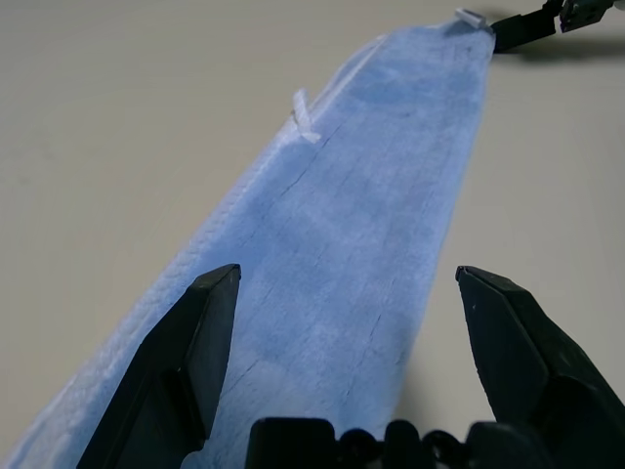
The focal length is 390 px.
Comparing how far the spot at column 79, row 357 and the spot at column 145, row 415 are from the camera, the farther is the spot at column 79, row 357.
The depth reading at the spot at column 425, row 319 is 165 mm.
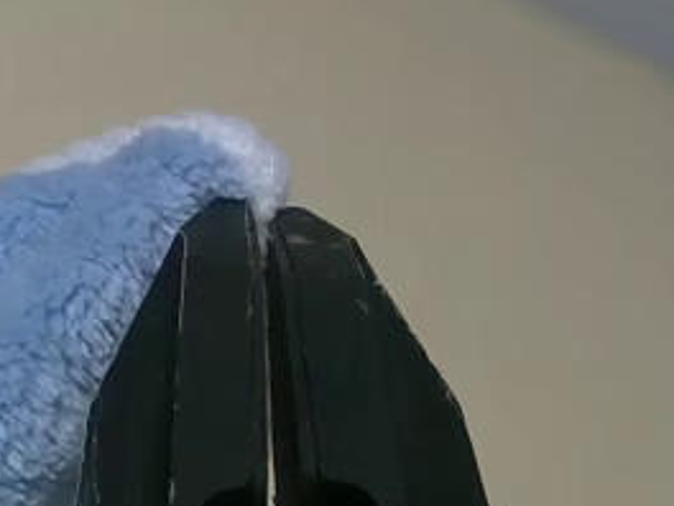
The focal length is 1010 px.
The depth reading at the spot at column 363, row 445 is 89 mm.
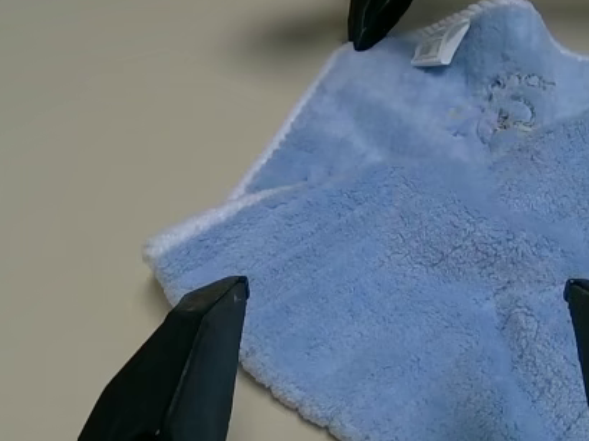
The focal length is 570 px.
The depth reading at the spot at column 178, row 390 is 85 mm.
